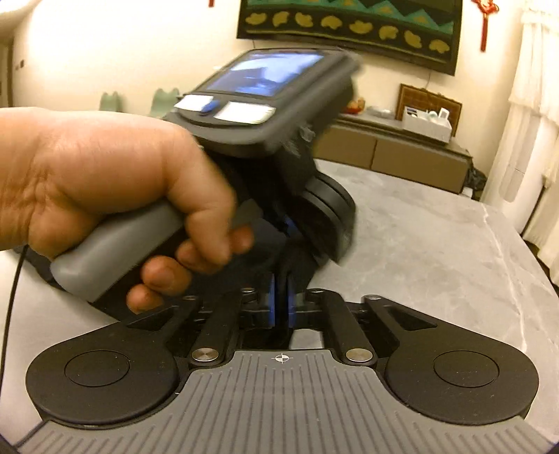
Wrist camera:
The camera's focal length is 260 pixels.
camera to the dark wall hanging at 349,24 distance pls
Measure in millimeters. Estimated at 1154 millimeters.
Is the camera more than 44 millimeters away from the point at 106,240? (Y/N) Y
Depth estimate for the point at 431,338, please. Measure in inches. Estimated at 2.5 inches.
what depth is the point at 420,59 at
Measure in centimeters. I'd estimate 114.9 centimeters.
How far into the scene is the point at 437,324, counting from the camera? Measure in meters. Maybe 0.069 meters.
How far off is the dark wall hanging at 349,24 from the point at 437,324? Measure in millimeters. Best guess: 1654 millimeters.
